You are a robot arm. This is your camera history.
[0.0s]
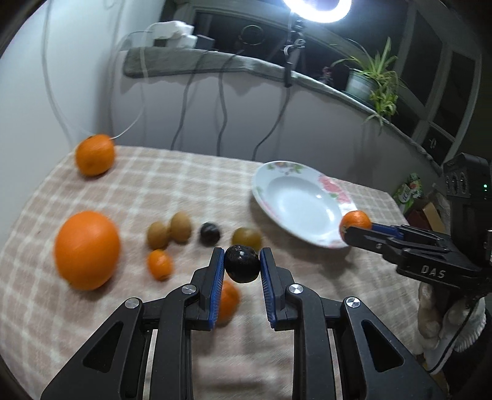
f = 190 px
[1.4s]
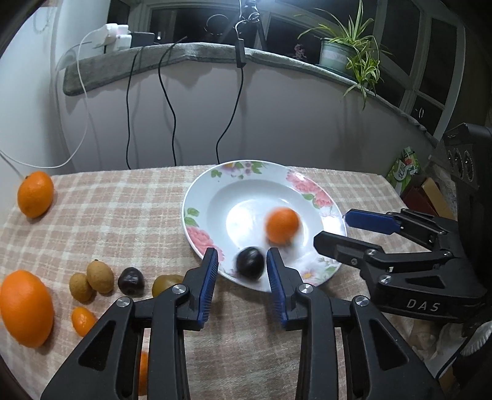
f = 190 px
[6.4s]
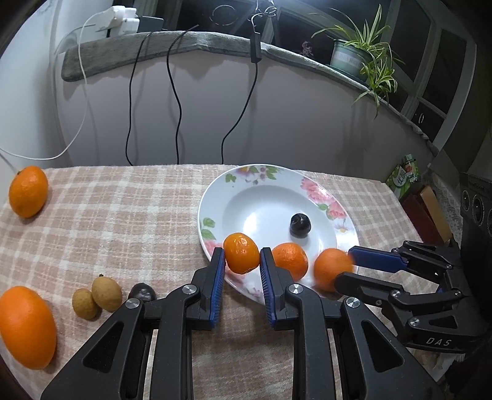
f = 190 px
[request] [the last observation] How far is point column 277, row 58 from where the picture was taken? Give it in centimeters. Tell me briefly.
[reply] Close to 29.4 cm.
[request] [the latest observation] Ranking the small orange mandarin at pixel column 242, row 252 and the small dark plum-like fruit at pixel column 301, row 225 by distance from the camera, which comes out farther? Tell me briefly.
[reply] Farther: the small dark plum-like fruit
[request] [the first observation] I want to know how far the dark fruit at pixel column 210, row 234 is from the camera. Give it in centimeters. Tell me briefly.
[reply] Roughly 19.4 cm from the viewpoint.
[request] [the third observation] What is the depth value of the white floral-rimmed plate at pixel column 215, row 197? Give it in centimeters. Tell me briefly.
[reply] The depth is 19.0 cm.
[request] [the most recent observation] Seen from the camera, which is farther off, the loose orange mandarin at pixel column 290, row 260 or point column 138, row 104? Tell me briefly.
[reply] Point column 138, row 104, by depth.
